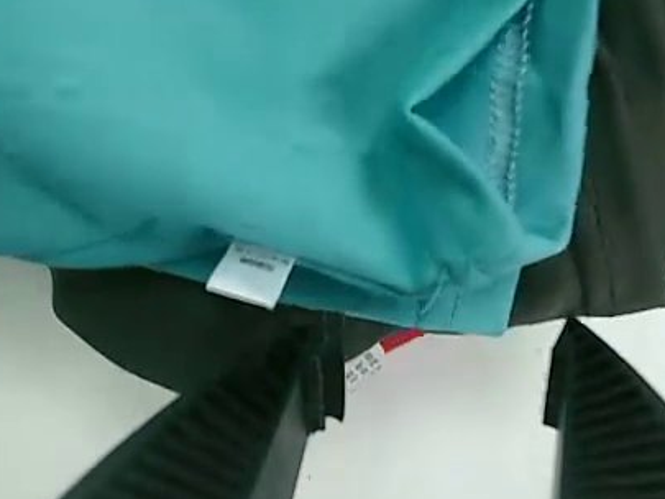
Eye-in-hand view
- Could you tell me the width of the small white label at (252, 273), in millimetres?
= 14
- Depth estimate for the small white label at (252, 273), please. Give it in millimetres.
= 149
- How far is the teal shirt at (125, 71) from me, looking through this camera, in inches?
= 5.8
